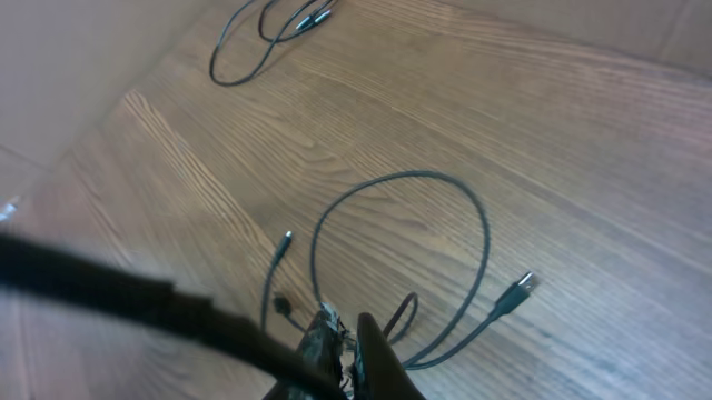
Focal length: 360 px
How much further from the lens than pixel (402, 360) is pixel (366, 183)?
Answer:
Something like 9.1 cm.
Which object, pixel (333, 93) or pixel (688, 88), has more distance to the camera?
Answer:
That would be pixel (333, 93).
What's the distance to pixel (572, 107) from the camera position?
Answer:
Estimated at 35.2 cm.
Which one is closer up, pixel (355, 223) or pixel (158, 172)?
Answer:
Pixel (355, 223) is nearer the lens.
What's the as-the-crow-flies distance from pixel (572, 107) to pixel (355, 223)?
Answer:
Close to 24.6 cm.
